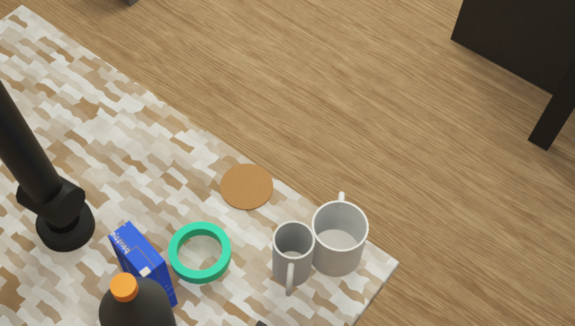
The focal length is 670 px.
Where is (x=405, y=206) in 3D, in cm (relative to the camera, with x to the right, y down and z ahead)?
(38.8, 14.4, 222.6)

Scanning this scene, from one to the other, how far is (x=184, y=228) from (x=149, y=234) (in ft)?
0.217

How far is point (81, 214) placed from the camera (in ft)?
3.729

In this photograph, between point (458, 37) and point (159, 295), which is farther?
point (458, 37)

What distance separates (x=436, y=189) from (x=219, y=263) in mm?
1314

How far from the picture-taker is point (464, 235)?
2.175 m

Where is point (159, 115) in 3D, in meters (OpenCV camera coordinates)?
(-0.246, -0.092, 1.296)

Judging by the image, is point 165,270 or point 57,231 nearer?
point 165,270

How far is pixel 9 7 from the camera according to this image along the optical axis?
8.748ft

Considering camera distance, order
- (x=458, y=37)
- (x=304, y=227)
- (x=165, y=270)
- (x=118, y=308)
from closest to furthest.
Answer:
(x=118, y=308) → (x=165, y=270) → (x=304, y=227) → (x=458, y=37)

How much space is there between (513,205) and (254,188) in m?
1.315

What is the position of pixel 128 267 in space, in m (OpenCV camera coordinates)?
(-0.236, 0.156, 1.002)

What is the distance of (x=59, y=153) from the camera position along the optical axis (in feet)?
4.075

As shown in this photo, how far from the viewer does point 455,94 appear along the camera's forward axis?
8.168 ft

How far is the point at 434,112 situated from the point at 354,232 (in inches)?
54.92

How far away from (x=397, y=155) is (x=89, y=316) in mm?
1464

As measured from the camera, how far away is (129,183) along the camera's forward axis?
121.2 centimetres

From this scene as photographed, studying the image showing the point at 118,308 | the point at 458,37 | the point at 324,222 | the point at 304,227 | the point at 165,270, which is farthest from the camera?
the point at 458,37

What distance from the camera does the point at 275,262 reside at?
3.503 ft

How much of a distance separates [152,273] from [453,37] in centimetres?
196.9

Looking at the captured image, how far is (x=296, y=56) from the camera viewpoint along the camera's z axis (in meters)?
2.569

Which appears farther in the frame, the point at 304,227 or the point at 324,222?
the point at 324,222

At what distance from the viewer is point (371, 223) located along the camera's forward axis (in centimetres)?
219.0
